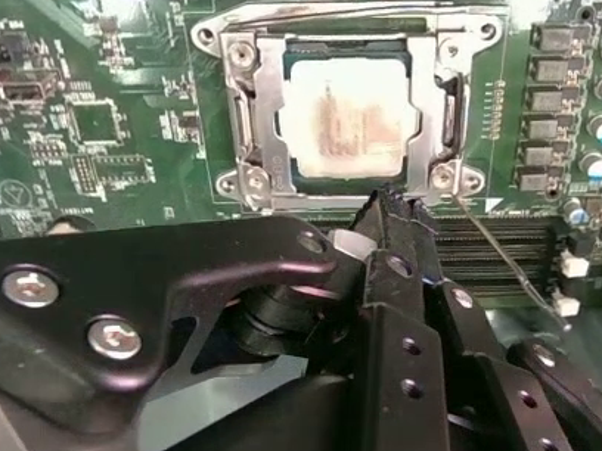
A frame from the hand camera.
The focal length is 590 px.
point (338,345) distance to camera (millimetres):
105
camera proximity point (399,229) vs point (71,263):
point (71,263)
estimated depth of point (244,131) (millimetres):
212
closest between point (183,251) and point (101,341):
point (101,341)
